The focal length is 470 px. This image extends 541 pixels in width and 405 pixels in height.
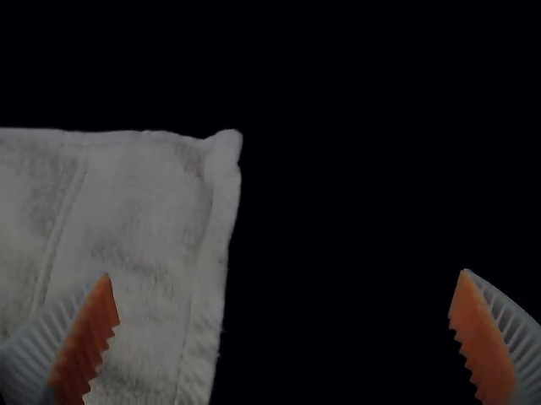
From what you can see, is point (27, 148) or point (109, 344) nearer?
point (109, 344)

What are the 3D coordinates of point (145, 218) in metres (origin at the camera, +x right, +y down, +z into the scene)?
(-0.057, 0.003, 0.198)

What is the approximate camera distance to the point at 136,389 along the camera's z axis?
0.542 ft

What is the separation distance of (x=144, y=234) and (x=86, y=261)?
0.030m

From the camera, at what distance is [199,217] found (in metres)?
0.196

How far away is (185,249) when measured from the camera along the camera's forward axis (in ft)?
0.625

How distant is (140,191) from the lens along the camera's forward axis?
0.205 m

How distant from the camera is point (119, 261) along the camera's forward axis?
191 mm

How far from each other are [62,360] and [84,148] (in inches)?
6.44

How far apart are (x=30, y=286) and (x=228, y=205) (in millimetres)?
102

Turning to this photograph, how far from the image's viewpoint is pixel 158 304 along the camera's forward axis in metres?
0.181

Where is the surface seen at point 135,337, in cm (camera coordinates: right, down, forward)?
(-5.7, 5.1, 17.6)

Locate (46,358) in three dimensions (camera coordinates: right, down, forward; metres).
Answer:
(-0.046, 0.029, 0.078)

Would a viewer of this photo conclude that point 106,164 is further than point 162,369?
Yes

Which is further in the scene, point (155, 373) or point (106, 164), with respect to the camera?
point (106, 164)

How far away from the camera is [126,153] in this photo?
0.215 metres

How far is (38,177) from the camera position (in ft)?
0.685

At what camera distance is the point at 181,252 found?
0.623ft

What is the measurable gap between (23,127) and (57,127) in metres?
0.027

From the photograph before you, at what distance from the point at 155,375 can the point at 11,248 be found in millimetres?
98

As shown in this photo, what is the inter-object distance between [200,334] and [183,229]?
0.046m
